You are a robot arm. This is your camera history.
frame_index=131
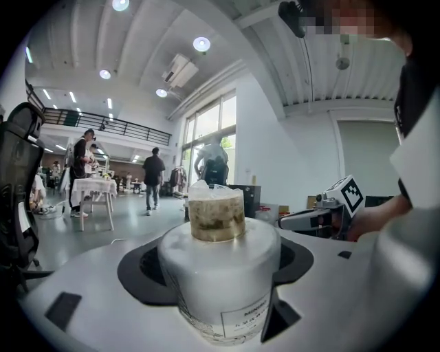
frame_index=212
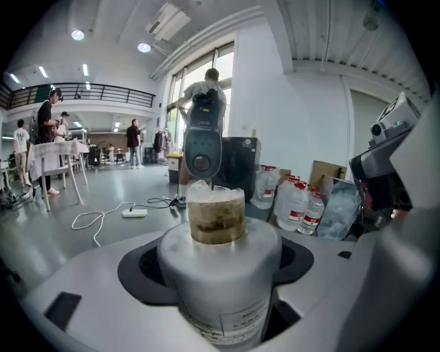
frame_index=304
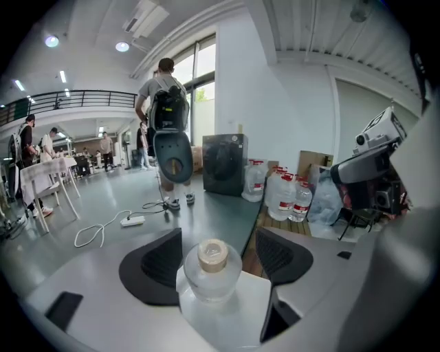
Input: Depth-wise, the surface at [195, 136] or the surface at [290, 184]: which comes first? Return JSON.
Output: {"estimate": "surface at [290, 184]"}
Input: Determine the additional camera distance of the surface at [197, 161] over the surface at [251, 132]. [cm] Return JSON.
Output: {"estimate_cm": 74}
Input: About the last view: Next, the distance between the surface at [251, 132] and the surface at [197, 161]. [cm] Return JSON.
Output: {"estimate_cm": 145}
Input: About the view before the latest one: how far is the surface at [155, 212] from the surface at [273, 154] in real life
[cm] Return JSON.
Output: {"estimate_cm": 201}
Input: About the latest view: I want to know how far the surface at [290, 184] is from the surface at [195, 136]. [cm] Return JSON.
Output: {"estimate_cm": 273}
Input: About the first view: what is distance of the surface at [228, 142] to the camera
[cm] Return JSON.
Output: {"estimate_cm": 336}
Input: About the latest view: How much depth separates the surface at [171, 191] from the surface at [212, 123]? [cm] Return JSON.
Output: {"estimate_cm": 143}
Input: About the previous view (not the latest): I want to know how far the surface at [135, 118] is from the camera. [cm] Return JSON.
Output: {"estimate_cm": 415}
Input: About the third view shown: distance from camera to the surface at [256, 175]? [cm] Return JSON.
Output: {"estimate_cm": 126}
